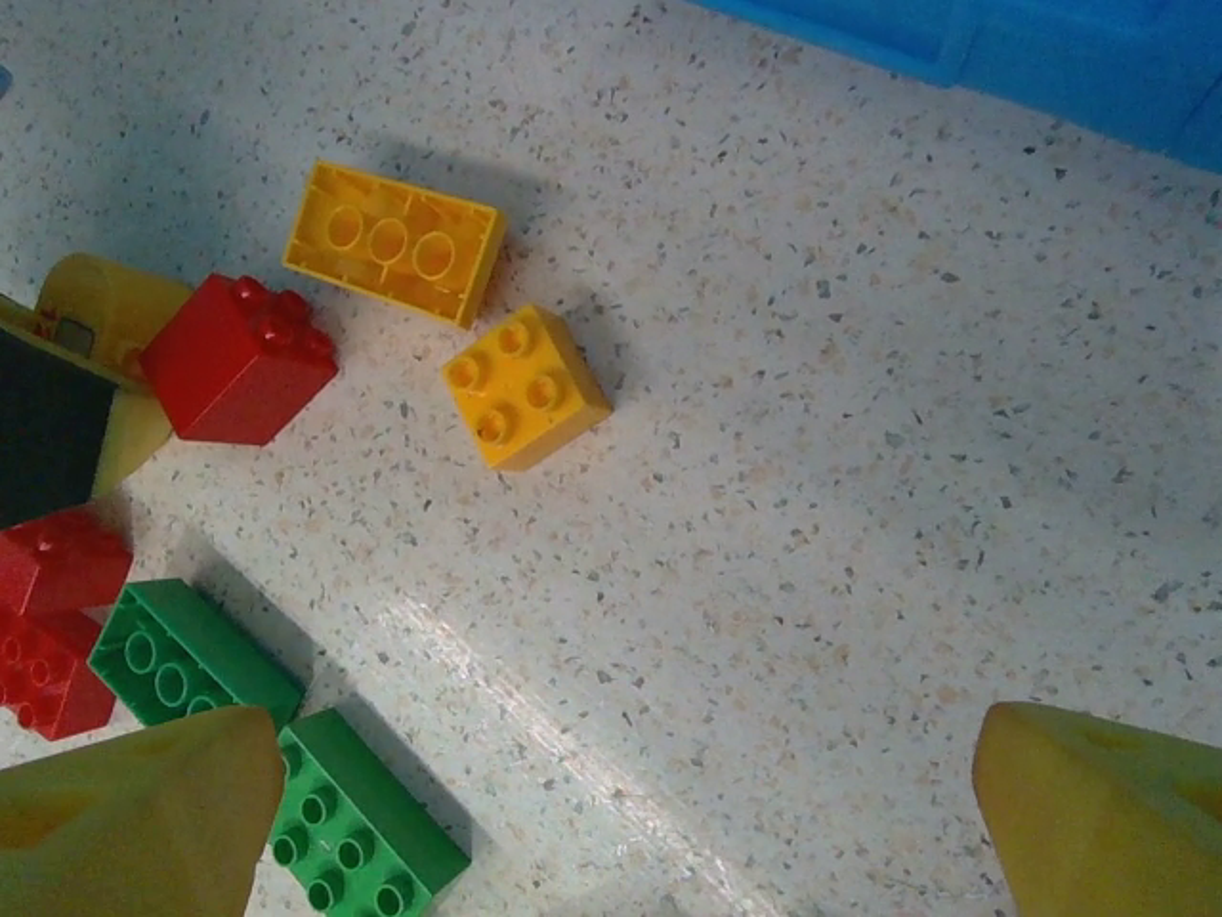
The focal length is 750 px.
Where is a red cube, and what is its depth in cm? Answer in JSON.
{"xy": [239, 362], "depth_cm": 20.5}
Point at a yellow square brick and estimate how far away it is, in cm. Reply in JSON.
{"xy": [527, 396], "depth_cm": 18.4}
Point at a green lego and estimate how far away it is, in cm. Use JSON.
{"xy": [358, 841], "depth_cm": 19.7}
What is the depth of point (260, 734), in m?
0.090
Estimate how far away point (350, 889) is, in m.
0.201
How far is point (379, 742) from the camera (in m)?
0.222
